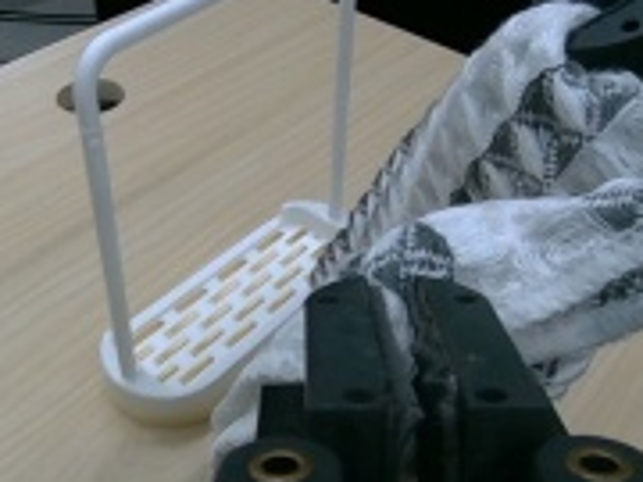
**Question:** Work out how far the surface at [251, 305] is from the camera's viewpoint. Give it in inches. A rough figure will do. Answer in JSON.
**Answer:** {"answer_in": 16}

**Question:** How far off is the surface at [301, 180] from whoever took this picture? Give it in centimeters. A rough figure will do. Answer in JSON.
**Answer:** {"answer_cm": 52}

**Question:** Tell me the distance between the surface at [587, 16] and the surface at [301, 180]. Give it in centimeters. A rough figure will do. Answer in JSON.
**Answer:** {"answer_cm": 39}

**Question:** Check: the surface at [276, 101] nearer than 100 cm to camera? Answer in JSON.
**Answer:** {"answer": true}

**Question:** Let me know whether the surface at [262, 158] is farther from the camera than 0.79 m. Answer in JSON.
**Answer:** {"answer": false}

